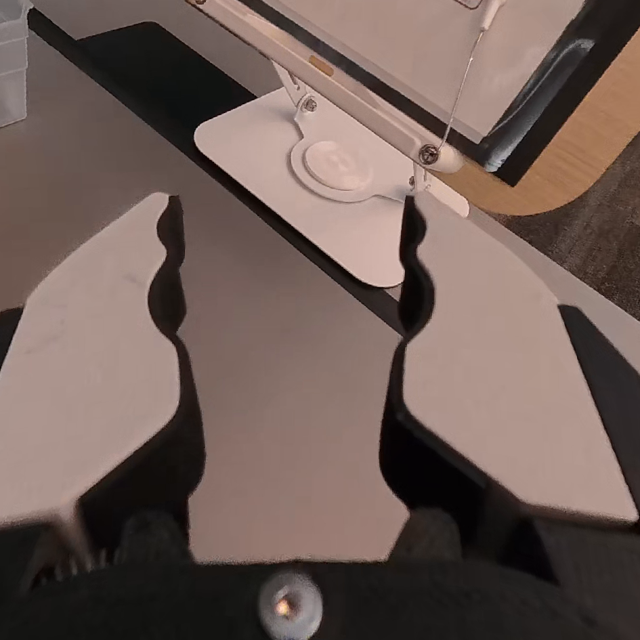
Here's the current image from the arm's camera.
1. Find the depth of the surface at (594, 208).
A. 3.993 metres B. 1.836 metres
B.
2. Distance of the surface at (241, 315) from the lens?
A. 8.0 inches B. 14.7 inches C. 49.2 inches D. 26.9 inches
B.
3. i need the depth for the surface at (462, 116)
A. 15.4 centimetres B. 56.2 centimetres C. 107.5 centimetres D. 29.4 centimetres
D.
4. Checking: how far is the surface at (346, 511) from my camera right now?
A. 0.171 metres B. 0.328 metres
B.
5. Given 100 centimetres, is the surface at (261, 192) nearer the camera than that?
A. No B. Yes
B.
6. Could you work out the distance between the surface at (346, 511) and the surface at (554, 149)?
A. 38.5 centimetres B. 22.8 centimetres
B.
